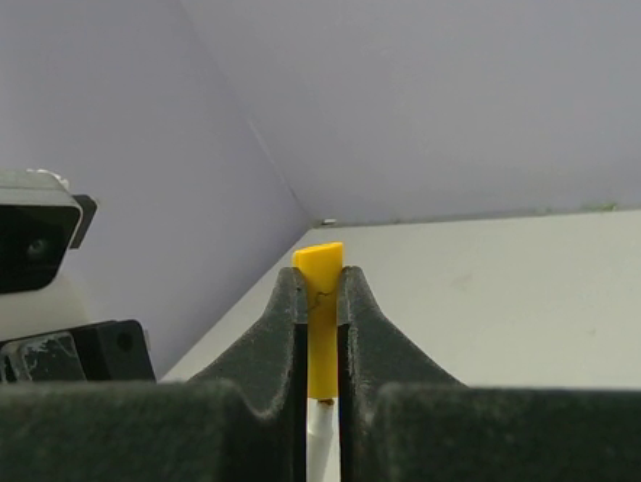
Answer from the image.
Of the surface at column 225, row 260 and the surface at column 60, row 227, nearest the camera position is the surface at column 60, row 227.
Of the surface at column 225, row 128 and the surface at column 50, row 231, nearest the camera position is the surface at column 50, row 231.
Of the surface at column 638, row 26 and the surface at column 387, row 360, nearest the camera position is the surface at column 387, row 360.
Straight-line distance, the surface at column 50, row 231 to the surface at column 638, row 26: 0.517 meters.
